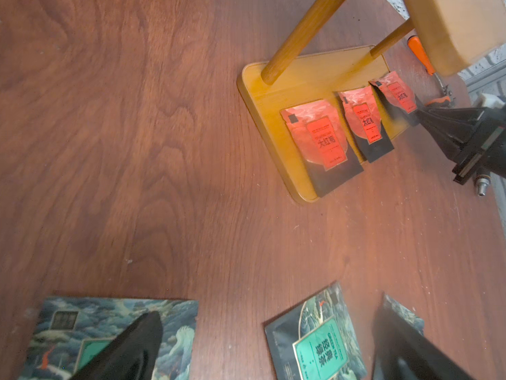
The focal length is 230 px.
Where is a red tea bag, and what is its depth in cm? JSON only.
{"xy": [311, 118], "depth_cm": 24.2}
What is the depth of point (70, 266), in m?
0.127
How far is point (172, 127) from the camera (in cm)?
17.6
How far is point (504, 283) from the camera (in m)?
0.472
